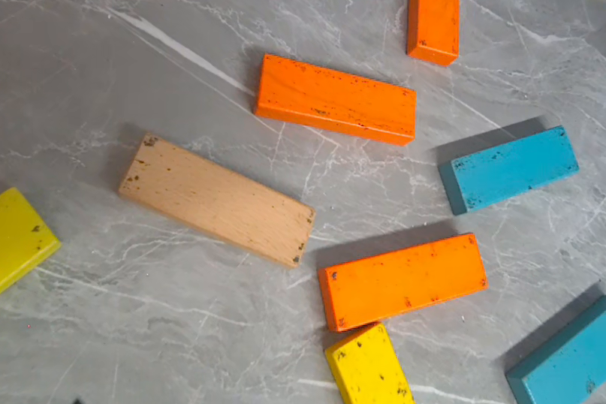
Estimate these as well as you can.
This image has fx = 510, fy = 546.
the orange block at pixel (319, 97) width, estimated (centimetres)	3.1
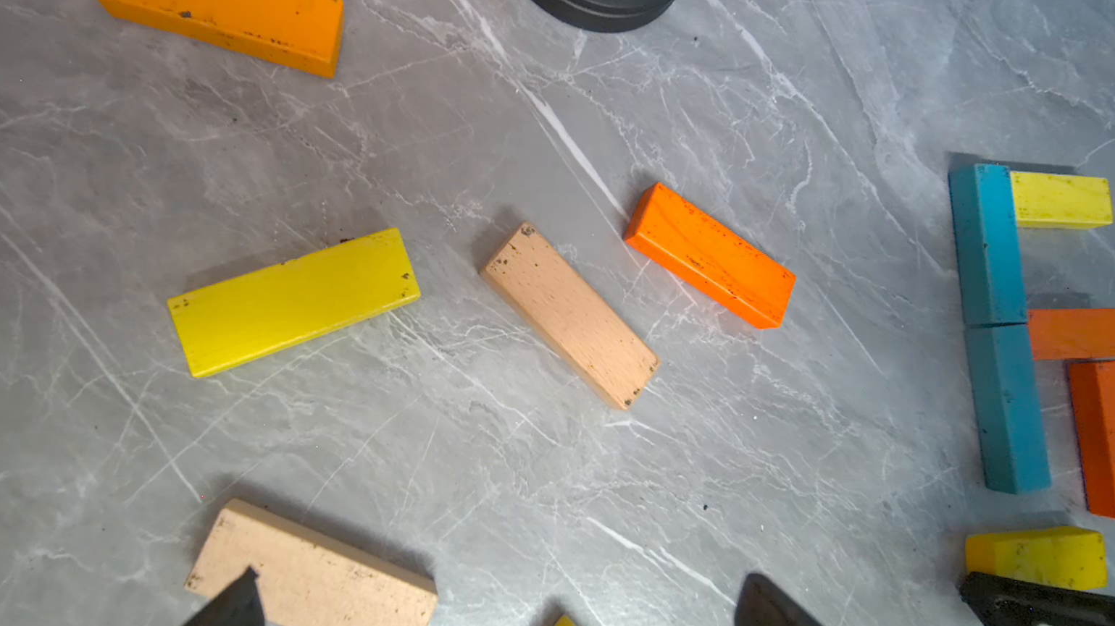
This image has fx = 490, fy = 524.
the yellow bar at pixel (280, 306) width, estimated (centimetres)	2.9
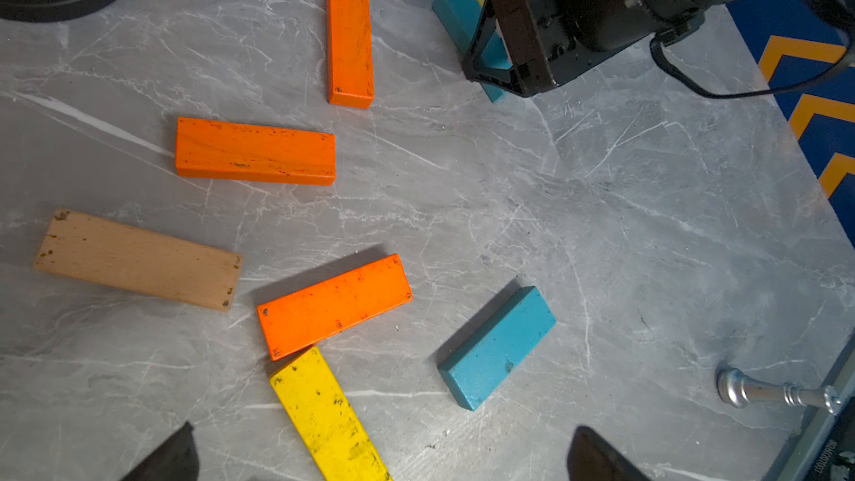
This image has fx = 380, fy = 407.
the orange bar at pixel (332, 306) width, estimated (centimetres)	2.9
